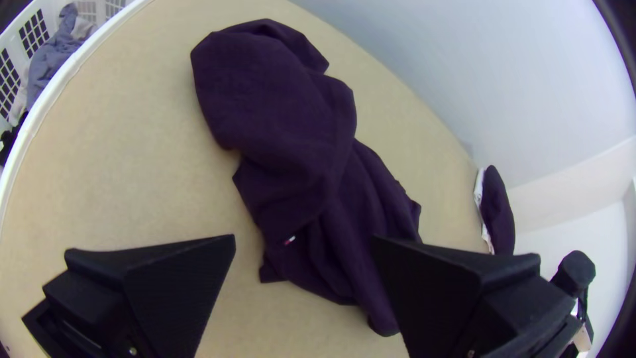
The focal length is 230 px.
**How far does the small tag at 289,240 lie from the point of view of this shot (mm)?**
The depth of the small tag at 289,240 is 208 mm.

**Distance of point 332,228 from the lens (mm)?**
The range from the camera to point 332,228 is 203 mm.

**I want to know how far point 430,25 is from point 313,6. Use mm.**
Point 313,6 lies at a distance from point 430,25 of about 309 mm.

